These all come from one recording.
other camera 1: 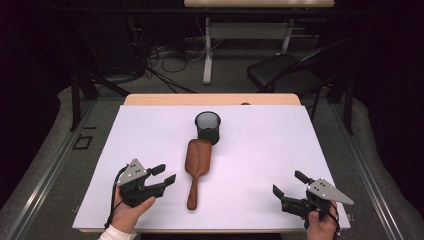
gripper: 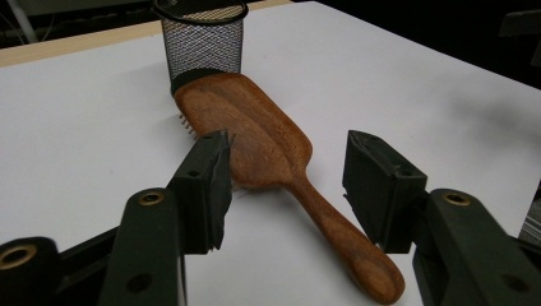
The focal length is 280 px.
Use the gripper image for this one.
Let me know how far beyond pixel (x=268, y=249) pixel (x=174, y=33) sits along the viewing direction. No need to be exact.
2 in farther.
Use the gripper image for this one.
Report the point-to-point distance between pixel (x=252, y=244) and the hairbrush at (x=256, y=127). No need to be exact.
approx 4 in
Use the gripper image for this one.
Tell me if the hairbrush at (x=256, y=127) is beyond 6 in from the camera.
yep
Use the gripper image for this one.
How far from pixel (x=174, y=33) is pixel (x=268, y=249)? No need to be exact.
It comes to 8 in.
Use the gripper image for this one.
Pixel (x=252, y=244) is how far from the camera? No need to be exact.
Around 8 in.
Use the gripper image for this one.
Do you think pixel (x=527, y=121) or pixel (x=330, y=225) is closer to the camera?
Looks like pixel (x=330, y=225).
